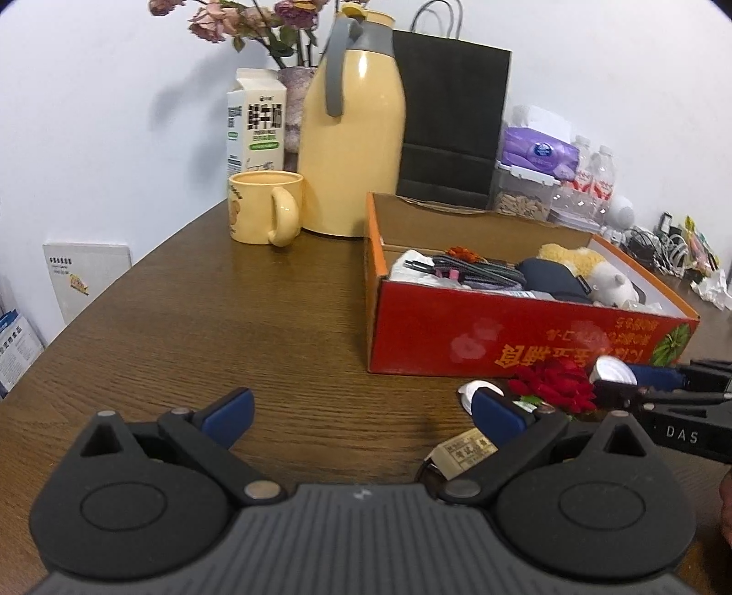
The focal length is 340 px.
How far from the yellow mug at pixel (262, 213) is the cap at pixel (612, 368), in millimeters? 382 millimeters or so.
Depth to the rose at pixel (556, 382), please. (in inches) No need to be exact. Around 7 inches.
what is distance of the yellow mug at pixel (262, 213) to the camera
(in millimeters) It's about 373 millimeters away.
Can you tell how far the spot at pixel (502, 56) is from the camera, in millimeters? The camera is 405 millimeters from the spot at pixel (502, 56).
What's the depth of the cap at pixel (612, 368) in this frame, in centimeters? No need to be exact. The cap at pixel (612, 368) sits about 21 centimeters away.
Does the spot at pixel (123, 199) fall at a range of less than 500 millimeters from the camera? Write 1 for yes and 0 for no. 0
